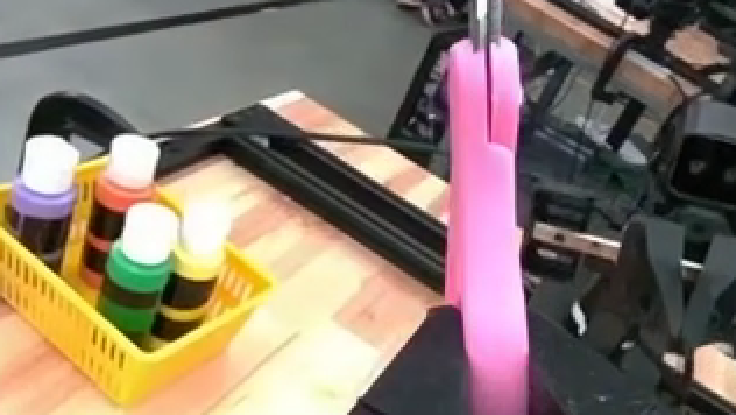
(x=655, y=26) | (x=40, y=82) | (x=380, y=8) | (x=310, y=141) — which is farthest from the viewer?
(x=380, y=8)

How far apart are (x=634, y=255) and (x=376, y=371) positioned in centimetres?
21.4

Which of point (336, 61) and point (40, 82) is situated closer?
point (40, 82)

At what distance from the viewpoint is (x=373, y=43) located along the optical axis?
3764mm

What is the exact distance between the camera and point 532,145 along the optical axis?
274.7 cm

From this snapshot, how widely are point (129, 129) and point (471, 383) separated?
0.54 meters

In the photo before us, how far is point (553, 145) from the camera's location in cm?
280.3

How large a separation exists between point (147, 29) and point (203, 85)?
0.40m

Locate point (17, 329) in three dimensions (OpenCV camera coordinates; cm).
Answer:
(-20.1, 7.1, 44.8)

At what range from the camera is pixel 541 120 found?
2.89 meters

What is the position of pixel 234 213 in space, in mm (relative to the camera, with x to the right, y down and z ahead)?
(-108, 5, 624)

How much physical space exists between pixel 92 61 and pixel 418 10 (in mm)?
2326

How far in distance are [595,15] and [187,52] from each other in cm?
160.1

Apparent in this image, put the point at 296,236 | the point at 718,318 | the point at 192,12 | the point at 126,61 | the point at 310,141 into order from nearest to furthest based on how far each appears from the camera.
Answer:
the point at 718,318 → the point at 296,236 → the point at 310,141 → the point at 126,61 → the point at 192,12

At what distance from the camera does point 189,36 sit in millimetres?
3015

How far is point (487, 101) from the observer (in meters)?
0.10

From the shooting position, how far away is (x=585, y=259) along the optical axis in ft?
1.42

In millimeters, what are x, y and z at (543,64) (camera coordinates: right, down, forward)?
(651, -527, 2748)

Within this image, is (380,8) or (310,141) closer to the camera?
(310,141)

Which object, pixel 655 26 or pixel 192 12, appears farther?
pixel 192 12

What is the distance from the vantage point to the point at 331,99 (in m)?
3.02

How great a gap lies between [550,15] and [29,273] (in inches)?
62.91

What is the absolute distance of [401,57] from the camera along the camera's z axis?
375.9 cm
